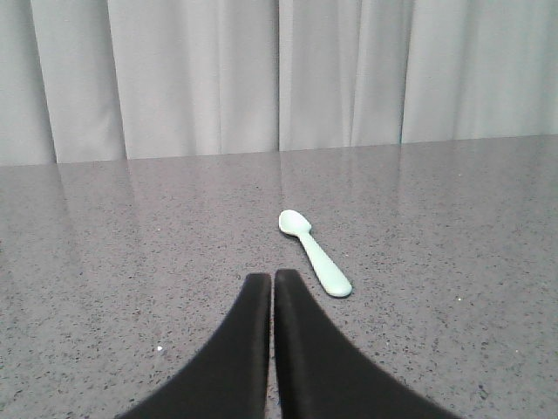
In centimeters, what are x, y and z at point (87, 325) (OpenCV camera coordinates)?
(-13.6, 10.0, 33.0)

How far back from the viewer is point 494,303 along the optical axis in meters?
0.336

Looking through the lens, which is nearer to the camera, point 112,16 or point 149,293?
point 149,293

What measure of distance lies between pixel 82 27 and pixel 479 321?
2.274ft

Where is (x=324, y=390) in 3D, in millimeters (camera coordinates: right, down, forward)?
(9, 30, 67)

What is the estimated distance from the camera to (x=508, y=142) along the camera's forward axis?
0.792 metres

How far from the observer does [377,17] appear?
0.735 meters

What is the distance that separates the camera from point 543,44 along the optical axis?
78.7cm

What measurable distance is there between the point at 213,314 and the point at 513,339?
0.211m

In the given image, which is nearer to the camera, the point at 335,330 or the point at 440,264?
the point at 335,330

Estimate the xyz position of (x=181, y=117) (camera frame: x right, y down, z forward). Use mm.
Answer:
(-155, -133, 777)

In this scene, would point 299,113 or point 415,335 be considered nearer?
point 415,335

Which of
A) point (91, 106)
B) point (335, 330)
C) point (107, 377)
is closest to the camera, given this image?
point (335, 330)

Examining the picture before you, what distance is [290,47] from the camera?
73.3 cm

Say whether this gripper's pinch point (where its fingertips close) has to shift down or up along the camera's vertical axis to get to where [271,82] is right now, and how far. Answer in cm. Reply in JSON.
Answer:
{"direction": "up", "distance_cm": 22.3}

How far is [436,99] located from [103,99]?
587 millimetres

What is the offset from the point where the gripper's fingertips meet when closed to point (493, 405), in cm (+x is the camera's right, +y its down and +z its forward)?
(12.6, 9.0, 12.5)

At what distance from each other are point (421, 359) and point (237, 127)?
1.877 ft

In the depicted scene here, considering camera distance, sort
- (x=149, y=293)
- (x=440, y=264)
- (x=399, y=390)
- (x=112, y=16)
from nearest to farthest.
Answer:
1. (x=399, y=390)
2. (x=149, y=293)
3. (x=440, y=264)
4. (x=112, y=16)

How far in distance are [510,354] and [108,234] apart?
0.393 meters

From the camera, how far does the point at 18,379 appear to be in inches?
11.00

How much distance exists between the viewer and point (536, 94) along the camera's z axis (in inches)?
32.23

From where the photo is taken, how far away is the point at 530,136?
83.3 cm

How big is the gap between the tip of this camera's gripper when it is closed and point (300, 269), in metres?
0.278

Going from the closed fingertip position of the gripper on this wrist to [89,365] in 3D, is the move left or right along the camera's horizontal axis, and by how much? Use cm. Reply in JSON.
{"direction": "left", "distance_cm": 11.8}

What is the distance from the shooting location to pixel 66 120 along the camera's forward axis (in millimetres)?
750

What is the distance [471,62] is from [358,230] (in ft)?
1.666
